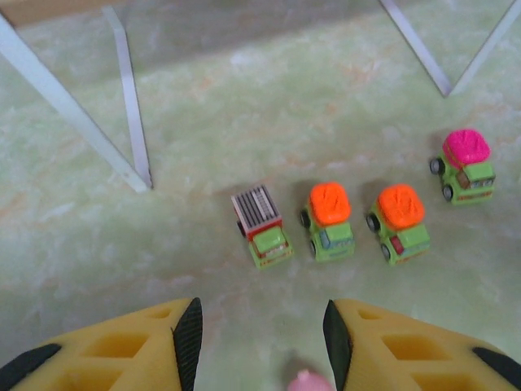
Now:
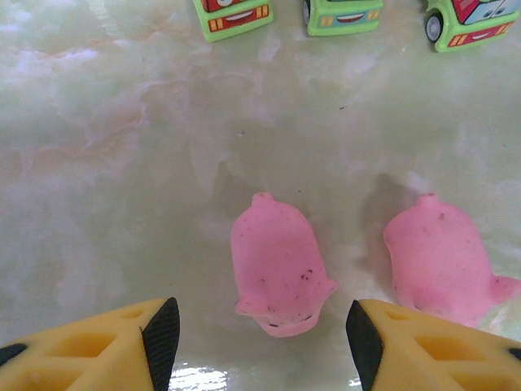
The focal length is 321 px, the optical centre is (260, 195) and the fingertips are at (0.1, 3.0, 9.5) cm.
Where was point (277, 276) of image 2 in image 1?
out of view
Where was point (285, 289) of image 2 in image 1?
out of view
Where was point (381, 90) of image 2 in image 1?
[361, 290]
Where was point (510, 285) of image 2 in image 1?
out of view
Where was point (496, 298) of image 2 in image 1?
out of view
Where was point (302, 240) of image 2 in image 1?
out of view
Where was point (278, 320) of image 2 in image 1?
out of view
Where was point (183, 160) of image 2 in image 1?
[249, 344]
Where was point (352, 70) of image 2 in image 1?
[343, 278]
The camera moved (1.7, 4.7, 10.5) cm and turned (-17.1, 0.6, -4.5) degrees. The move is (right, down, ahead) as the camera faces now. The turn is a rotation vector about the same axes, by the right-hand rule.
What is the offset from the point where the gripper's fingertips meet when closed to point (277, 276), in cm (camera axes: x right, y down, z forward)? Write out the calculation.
In image 1: out of view, so can't triangulate
Estimated depth ≈ 10.1 cm
Right of the camera = (x − centre x) × depth / focal length = (277 − 260) × 10.1 / 321 = 0.5 cm
Down from the camera = (y − centre y) × depth / focal length = (276 − 195) × 10.1 / 321 = 2.5 cm
Offset = (right, down, depth) − fingertips = (0.5, 2.5, 10.1) − (0.1, 3.0, 9.5) = (0.4, -0.5, 0.6) cm
Would the fingertips close on that exact spot? maybe
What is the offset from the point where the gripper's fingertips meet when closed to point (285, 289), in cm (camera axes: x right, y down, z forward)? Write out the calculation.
In image 1: out of view, so can't triangulate
Estimated depth ≈ 10.0 cm
Right of the camera = (x − centre x) × depth / focal length = (285 − 260) × 10.0 / 321 = 0.8 cm
Down from the camera = (y − centre y) × depth / focal length = (289 − 195) × 10.0 / 321 = 2.9 cm
Offset = (right, down, depth) − fingertips = (0.8, 2.9, 10.0) − (0.1, 3.0, 9.5) = (0.7, -0.1, 0.5) cm
Would the fingertips close on that exact spot? yes
